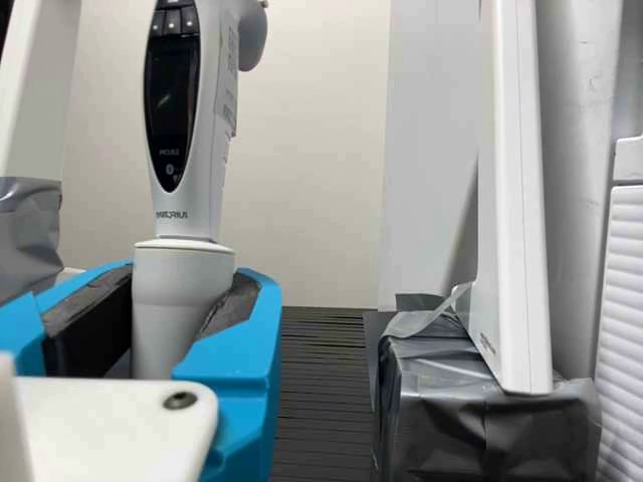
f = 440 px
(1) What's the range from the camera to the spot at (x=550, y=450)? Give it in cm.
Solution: 19.6 cm
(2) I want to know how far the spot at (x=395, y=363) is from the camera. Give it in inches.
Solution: 9.0 in
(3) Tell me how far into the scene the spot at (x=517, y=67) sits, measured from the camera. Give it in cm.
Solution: 21.2 cm
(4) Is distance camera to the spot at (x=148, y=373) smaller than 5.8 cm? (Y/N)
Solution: N
